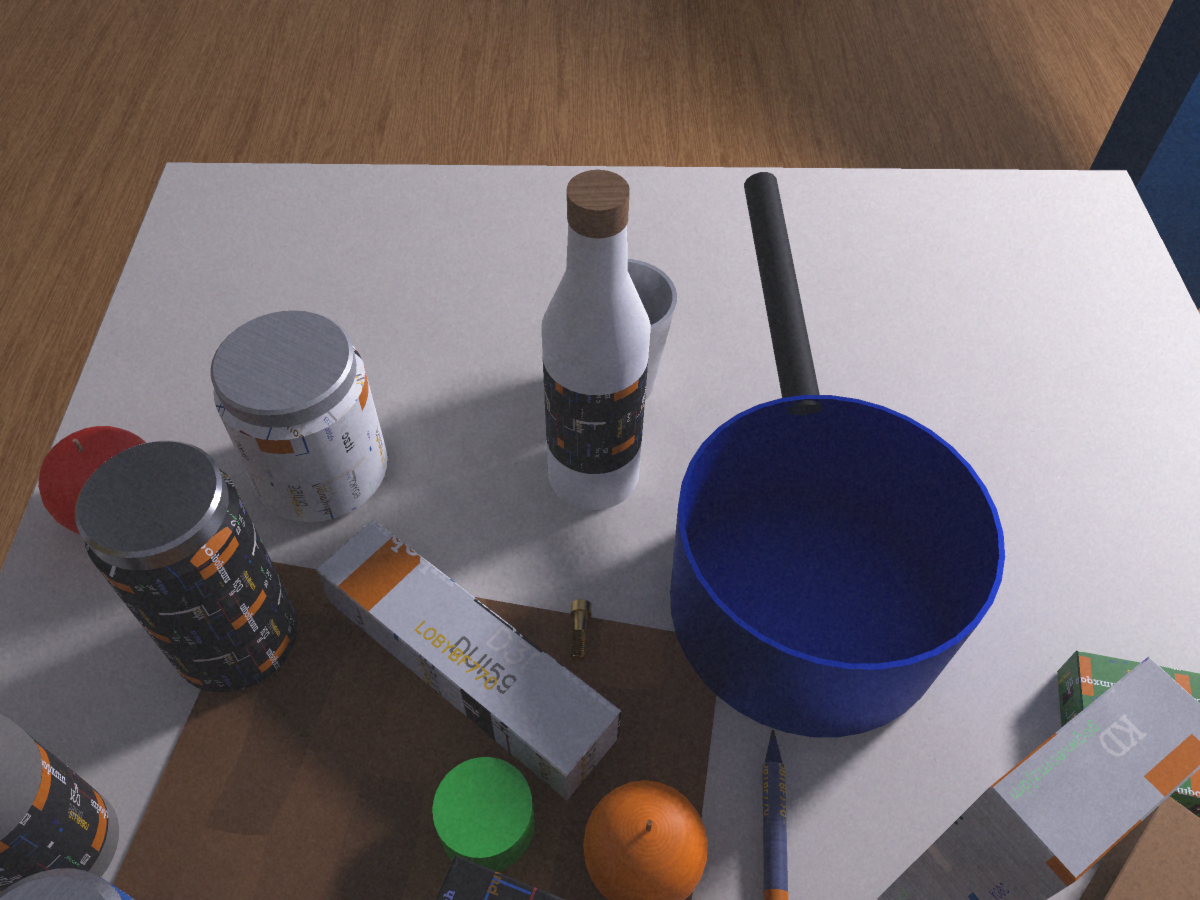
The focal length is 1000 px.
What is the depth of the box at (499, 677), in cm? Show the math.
Actual span ≈ 19.0 cm
Endpoints: (342, 546), (599, 760)
Apparent span = √((599 − 342)² + (760 − 546)²) = 334 px
Depth = focal length × actual span / apparent span = 1000 × 19.0 / 334 = 56.9 cm
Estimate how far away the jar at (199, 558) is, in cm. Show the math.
Actual span ≈ 6.9 cm
Endpoints: (132, 611), (250, 519)
Apparent span = √((250 − 132)² + (611 − 519)²) = 150 px
Depth = focal length × actual span / apparent span = 1000 × 6.9 / 150 = 46.0 cm
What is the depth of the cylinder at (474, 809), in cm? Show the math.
Actual span ≈ 5.2 cm
Endpoints: (434, 799), (533, 824)
Apparent span = √((533 − 434)² + (824 − 799)²) = 102 px
Depth = focal length × actual span / apparent span = 1000 × 5.2 / 102 = 51.0 cm
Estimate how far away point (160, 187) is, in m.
0.82
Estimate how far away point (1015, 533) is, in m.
0.63
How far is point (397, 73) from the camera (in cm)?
222.1
